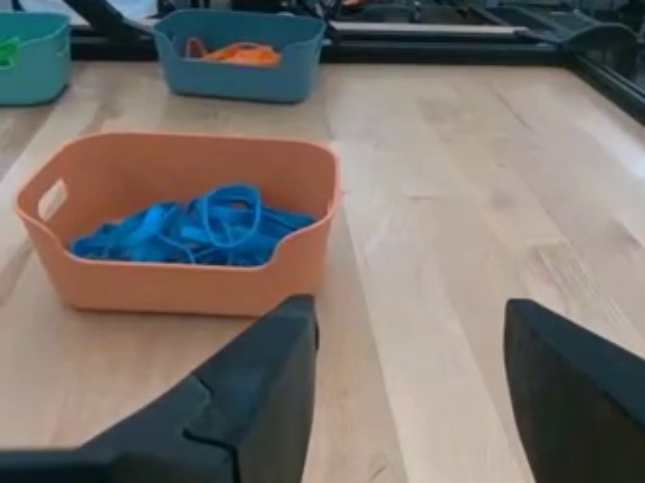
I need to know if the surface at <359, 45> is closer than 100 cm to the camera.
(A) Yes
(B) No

A

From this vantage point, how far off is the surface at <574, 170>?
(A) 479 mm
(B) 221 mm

A

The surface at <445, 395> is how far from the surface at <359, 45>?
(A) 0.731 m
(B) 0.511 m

B

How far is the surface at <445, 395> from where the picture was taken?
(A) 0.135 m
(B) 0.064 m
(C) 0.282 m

C

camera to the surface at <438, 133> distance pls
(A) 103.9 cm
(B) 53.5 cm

B

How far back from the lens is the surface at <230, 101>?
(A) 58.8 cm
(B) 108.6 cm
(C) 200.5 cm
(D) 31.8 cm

A

